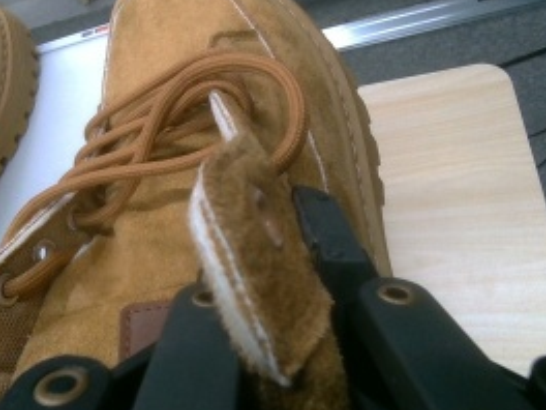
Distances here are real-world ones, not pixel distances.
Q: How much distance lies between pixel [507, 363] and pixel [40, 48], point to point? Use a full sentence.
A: The actual distance between pixel [507, 363] and pixel [40, 48] is close to 0.416 meters.
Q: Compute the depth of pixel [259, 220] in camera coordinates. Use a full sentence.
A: In this image, the depth of pixel [259, 220] is roughly 0.079 meters.
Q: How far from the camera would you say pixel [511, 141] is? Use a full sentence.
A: The camera sees pixel [511, 141] at a depth of 0.381 meters.
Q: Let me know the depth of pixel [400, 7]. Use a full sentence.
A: Pixel [400, 7] sits 1.198 meters from the camera.
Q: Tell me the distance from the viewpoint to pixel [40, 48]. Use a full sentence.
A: From the lens, pixel [40, 48] is about 0.335 meters away.
